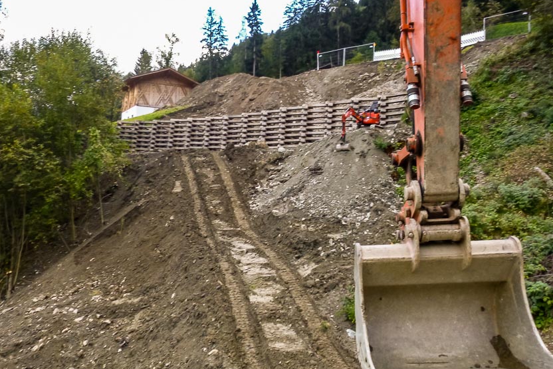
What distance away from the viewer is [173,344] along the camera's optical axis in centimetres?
707

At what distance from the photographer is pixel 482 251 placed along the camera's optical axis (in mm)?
4721

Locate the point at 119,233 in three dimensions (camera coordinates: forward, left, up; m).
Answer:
(14.08, 4.48, -1.41)

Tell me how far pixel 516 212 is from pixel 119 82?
15.7 metres

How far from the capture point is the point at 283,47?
47.8 m

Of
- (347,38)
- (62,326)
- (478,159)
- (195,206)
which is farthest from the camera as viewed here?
(347,38)

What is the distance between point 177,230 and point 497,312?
8562 mm

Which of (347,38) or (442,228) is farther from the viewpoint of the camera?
(347,38)

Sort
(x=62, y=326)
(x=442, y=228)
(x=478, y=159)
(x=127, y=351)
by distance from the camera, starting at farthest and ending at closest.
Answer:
(x=478, y=159) → (x=62, y=326) → (x=127, y=351) → (x=442, y=228)

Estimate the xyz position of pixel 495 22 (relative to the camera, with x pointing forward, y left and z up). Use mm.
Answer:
(24563, -10679, 7871)

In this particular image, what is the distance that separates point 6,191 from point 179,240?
5979mm

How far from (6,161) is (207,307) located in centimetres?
890

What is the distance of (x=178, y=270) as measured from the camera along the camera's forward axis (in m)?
9.69

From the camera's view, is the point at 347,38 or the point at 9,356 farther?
the point at 347,38

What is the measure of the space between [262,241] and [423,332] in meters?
6.39

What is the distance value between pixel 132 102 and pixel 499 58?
2842 centimetres

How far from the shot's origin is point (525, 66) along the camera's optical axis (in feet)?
46.6

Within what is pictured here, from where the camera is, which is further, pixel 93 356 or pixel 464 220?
pixel 93 356

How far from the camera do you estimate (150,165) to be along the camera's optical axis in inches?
735

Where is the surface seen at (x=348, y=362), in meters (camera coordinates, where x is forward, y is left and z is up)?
(6.02, -0.88, -2.17)

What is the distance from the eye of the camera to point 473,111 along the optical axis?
44.5 ft

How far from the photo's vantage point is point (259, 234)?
1161cm

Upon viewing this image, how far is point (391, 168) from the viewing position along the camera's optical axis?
12.1 m
